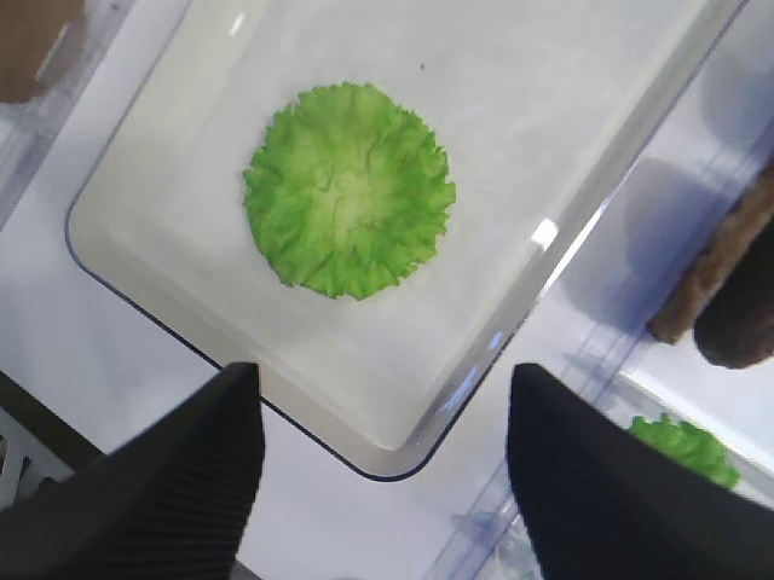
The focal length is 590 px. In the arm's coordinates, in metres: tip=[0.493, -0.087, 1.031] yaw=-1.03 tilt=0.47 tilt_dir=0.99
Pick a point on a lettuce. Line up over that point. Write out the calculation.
Lettuce: pixel (351, 192)
Spot straight below the gripper: (467, 331)
Gap right in the image: about -0.061 m
Gap up in the image: about 0.077 m
Image right, in the arm's axes = (cos(yaw), sin(yaw)) = (cos(-1.03), sin(-1.03)) = (0.515, -0.857)
Image up, in the arm's axes = (-sin(yaw), cos(yaw)) = (0.857, 0.515)
Move = gap right * image right + gap up * image up = -0.061 * (0.515, -0.857) + 0.077 * (0.857, 0.515) = (0.035, 0.092) m
Goal = tip + move = (0.493, -0.087) + (0.035, 0.092) = (0.528, 0.005) m
Distance to move = sqrt(0.035^2 + 0.092^2) = 0.098 m
Lined up to begin with (within 0.02 m)? 0.098 >= 0.02, so no
